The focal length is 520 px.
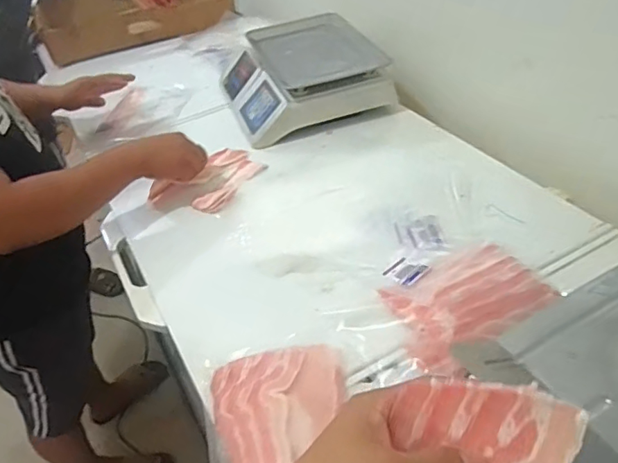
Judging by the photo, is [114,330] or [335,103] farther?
[114,330]

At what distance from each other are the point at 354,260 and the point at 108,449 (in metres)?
1.398

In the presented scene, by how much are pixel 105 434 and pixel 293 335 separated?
4.411ft

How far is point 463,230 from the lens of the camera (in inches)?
32.11

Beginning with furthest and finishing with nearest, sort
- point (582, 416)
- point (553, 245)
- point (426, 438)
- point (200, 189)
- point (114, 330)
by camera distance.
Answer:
point (114, 330) → point (200, 189) → point (553, 245) → point (426, 438) → point (582, 416)

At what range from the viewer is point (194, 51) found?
56.11 inches

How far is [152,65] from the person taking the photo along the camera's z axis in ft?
4.651

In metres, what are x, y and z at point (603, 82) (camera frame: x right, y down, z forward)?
(0.453, -0.231, 0.828)

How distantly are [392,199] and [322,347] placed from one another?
311 mm

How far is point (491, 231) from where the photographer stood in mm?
817

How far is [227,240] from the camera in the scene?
843 millimetres

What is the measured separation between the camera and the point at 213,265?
31.84 inches

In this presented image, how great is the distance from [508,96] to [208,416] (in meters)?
0.754

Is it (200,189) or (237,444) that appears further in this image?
(200,189)

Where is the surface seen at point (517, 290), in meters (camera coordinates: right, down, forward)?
(0.271, 0.077, 0.695)

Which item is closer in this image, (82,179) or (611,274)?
(611,274)

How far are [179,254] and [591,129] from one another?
2.267ft

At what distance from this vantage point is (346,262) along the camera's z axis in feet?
2.567

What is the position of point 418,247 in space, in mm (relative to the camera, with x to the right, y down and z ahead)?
(162, 23, 787)

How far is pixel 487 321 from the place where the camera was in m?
0.661

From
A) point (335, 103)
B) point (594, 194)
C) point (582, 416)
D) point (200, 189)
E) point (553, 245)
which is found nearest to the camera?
point (582, 416)

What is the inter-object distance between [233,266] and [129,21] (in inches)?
40.89

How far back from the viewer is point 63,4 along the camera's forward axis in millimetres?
1628
